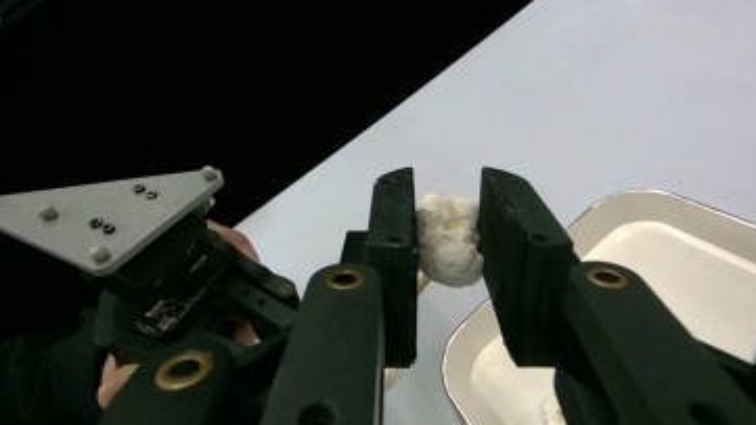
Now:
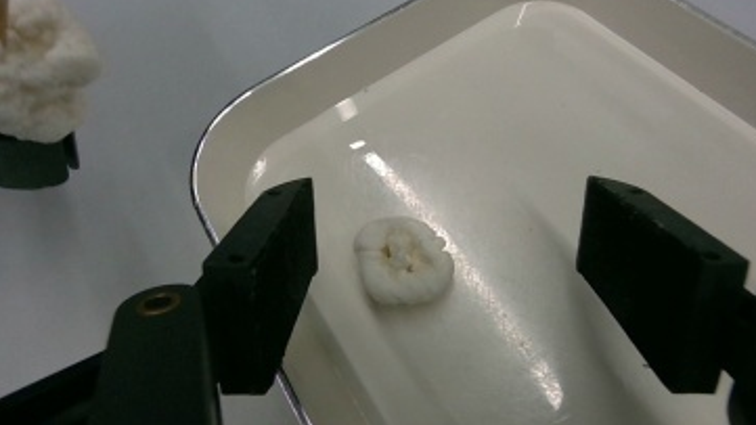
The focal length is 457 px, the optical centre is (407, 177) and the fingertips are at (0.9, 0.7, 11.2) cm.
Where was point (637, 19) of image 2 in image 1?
[701, 226]
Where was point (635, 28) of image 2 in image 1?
[703, 231]
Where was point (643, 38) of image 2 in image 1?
[711, 237]
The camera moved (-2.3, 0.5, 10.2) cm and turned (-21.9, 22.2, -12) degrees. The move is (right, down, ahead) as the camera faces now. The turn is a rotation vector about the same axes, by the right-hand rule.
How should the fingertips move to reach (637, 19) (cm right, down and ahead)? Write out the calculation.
Match in image 1: (701, 226)
Lens distortion: small
Without the rotation = (701, 226) rotated by (21.9, -22.2, 12) degrees = (497, 89)
Parallax in x = 497 - 637 = -140 px
Pixels from centre = 497 - 407 = 90 px
Depth = (focal length * move right - pixels from centre * move ahead) / parallax = (457 * (-2.3) - 90 * 10.2) / (-140) = (-1051.1 - 918) / (-140) = -1969.1 / (-140) = 14.1 cm
Right of the camera = (x - centre x) * depth / focal length = (637 - 407) * 14.1 / 457 = 7.1 cm
Down from the camera = (y - centre y) * depth / focal length = (19 - 177) * 14.1 / 457 = -4.9 cm
From the fingertips = (right, down, depth) - fingertips = (7.1, -4.9, 14.1) - (0.9, 0.7, 11.2) = (6.2, -5.6, 2.9) cm
Between the fingers? no
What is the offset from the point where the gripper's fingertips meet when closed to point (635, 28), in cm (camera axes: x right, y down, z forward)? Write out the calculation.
Match in image 1: (703, 231)
Lens distortion: small
Without the rotation = (703, 231) rotated by (21.9, -22.2, 12) degrees = (497, 93)
Parallax in x = 497 - 635 = -138 px
Pixels from centre = 497 - 407 = 90 px
Depth = (focal length * move right - pixels from centre * move ahead) / parallax = (457 * (-2.3) - 90 * 10.2) / (-138) = (-1051.1 - 918) / (-138) = -1969.1 / (-138) = 14.3 cm
Right of the camera = (x - centre x) * depth / focal length = (635 - 407) * 14.3 / 457 = 7.1 cm
Down from the camera = (y - centre y) * depth / focal length = (28 - 177) * 14.3 / 457 = -4.7 cm
From the fingertips = (right, down, depth) - fingertips = (7.1, -4.7, 14.3) - (0.9, 0.7, 11.2) = (6.2, -5.4, 3.1) cm
Between the fingers? no
